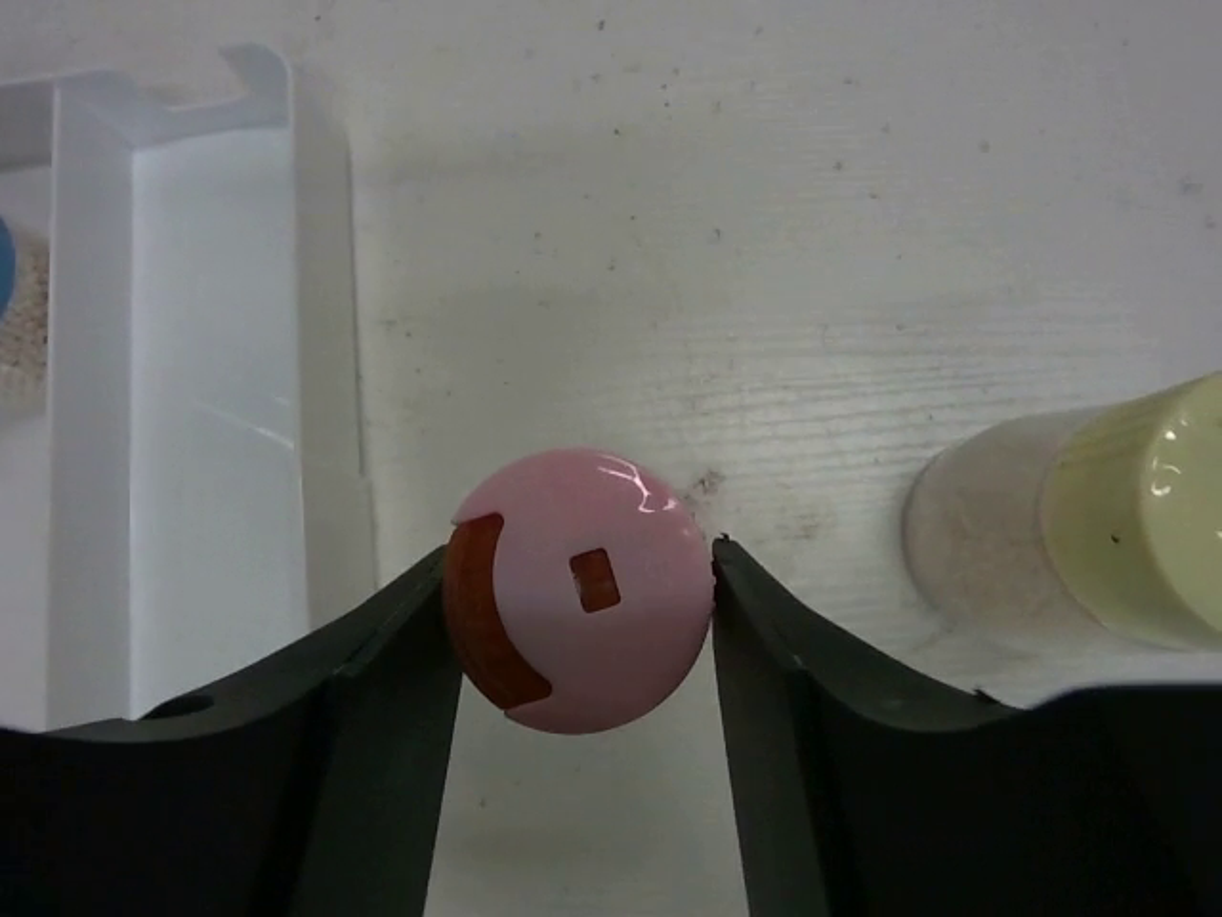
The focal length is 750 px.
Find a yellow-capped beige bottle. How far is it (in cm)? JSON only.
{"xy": [1127, 512], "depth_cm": 11.9}
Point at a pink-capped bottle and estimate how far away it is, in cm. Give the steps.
Pixel: (577, 616)
Edge pixels: (578, 449), (578, 734)
Apparent span = 734 - 449 = 285 px
Real span ≈ 4.6 cm
Distance from the camera = focal length * real span / apparent span = 750 * 4.6 / 285 = 12.1 cm
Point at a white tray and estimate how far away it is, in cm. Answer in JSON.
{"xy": [212, 383], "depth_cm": 24.6}
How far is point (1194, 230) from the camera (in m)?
0.22
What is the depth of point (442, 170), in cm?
25.1
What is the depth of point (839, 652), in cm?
8.9
